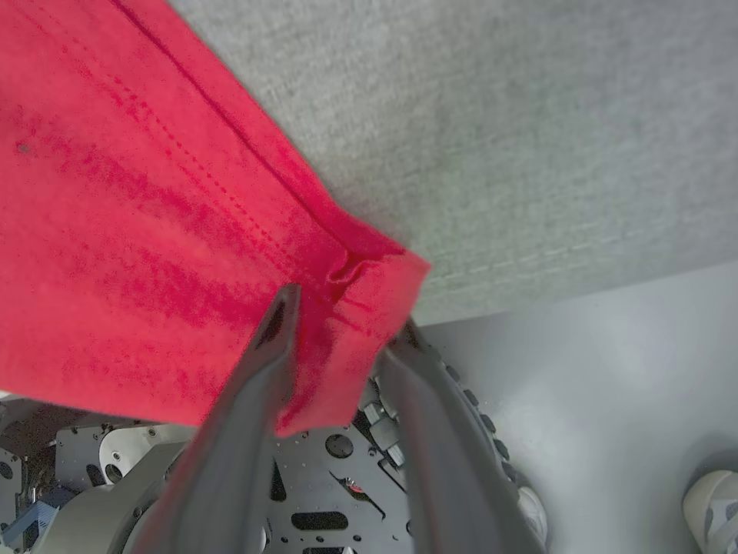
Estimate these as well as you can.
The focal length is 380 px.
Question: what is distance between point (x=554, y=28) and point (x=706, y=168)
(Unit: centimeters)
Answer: About 4.4 cm

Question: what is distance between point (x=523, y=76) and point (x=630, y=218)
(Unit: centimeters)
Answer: About 4.1 cm

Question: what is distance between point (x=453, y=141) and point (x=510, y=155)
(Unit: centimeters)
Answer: About 1.3 cm

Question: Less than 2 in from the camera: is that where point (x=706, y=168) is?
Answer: No

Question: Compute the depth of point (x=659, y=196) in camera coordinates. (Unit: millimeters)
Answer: About 88 mm

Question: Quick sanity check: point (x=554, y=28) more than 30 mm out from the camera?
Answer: Yes

